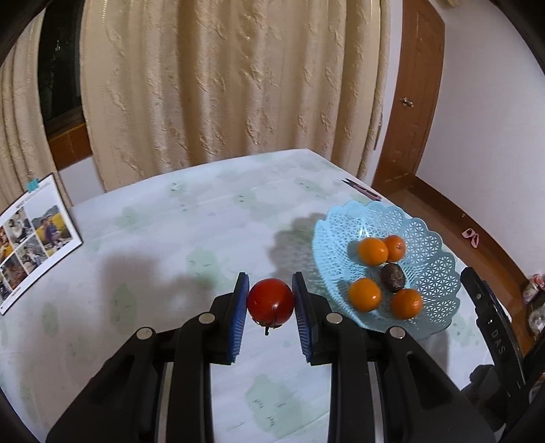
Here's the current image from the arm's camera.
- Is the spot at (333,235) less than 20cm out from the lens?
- No
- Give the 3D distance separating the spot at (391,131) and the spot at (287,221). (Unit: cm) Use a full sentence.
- Taking depth into account, the spot at (391,131) and the spot at (287,221) are 142.7cm apart.
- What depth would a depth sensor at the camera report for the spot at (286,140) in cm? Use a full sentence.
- The estimated depth of the spot at (286,140) from the camera is 79.5cm.
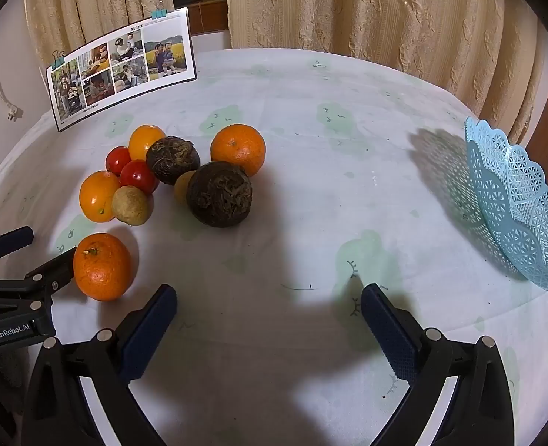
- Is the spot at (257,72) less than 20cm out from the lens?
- No
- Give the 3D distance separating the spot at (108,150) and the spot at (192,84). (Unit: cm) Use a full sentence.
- Taking depth into account, the spot at (108,150) and the spot at (192,84) are 18.0cm apart.
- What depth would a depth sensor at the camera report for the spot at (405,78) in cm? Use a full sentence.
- The estimated depth of the spot at (405,78) from the camera is 33.6cm.
